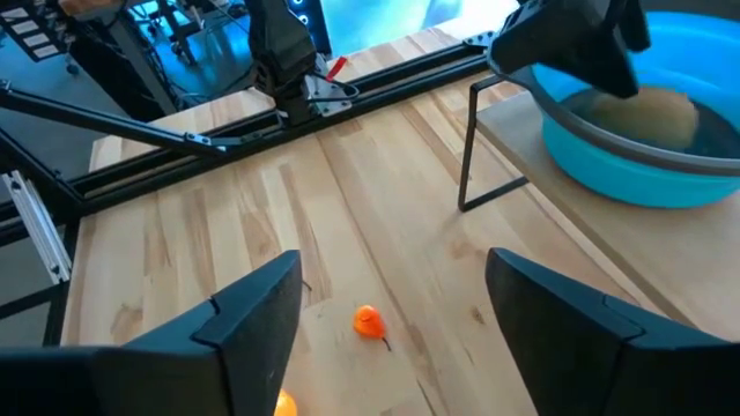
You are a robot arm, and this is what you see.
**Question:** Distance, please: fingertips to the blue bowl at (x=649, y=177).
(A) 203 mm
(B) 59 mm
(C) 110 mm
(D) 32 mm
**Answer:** A

